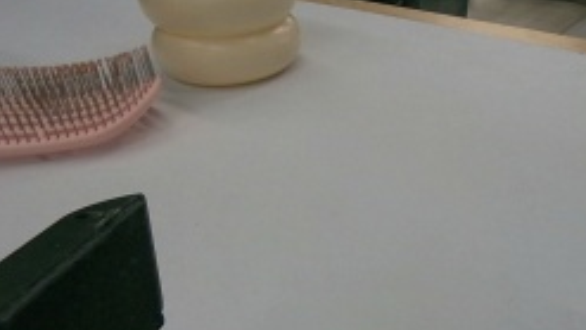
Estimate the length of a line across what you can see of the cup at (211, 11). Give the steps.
Real span ≈ 9.4 cm
Edge pixels: (143, 11), (293, 11)
Span in the image = 293 - 143 = 150 px
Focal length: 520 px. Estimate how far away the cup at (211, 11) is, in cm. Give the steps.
Distance from the camera = focal length · real span / span in the image = 520 · 9.4 / 150 = 32.6 cm
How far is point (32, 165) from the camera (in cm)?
26.8
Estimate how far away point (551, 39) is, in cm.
47.8
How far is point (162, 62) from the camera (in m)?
0.346
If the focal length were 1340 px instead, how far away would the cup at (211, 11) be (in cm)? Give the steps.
Distance from the camera = focal length · real span / span in the image = 1340 · 9.4 / 150 = 84.0 cm
